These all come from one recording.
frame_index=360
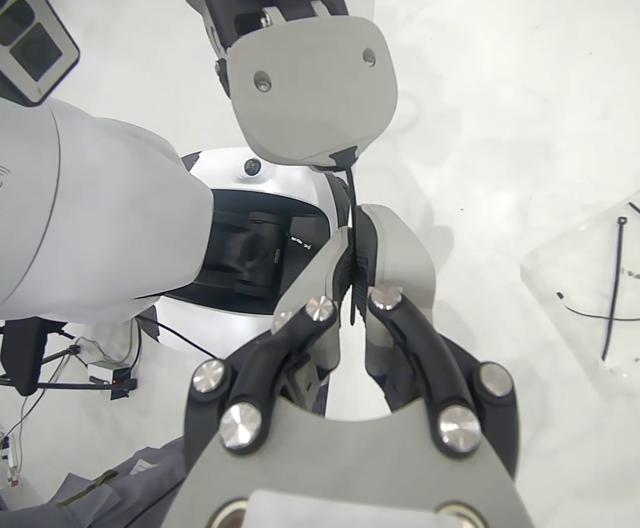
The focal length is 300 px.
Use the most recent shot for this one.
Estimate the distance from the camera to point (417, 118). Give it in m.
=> 0.241 meters
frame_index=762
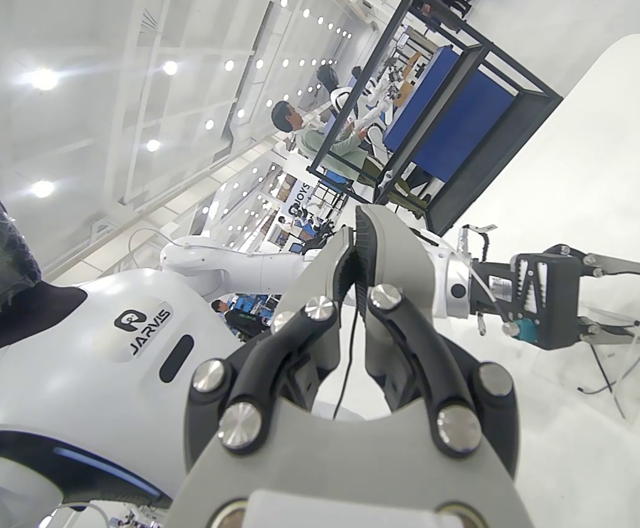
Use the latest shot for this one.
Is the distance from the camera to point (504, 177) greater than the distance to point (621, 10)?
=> No
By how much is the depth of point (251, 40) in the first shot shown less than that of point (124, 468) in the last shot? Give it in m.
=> 0.282 meters
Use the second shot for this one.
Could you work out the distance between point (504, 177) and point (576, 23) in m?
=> 2.405 meters
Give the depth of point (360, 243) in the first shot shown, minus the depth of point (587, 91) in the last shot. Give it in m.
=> -0.340 meters
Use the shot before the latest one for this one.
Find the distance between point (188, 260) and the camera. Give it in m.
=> 0.375 meters
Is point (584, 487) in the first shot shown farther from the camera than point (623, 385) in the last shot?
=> No
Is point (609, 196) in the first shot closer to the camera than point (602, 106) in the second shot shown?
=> Yes
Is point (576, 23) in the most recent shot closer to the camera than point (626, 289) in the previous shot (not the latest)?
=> No
